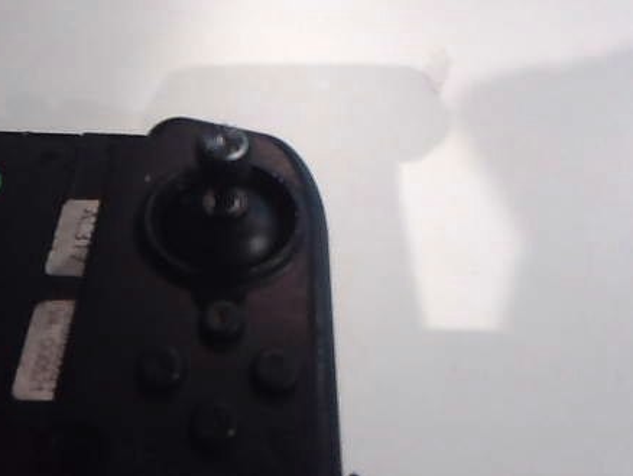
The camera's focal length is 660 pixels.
Would the remote control at (x=218, y=362) be farther from the viewpoint than the point at (x=390, y=80)?
No
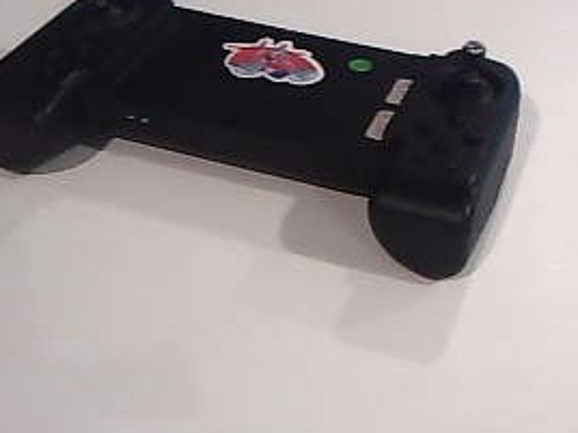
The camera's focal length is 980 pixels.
Would the remote control at (x=249, y=119) be farther from the viewpoint than the point at (x=257, y=414)?
Yes
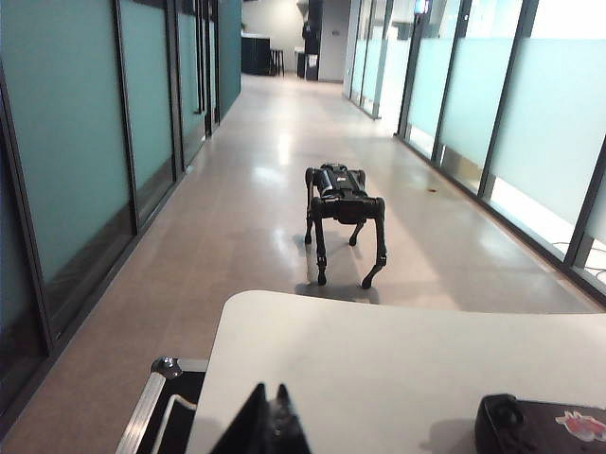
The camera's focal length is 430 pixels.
Would the point at (x=108, y=201) be farther from the viewpoint than the point at (x=497, y=149)?
No
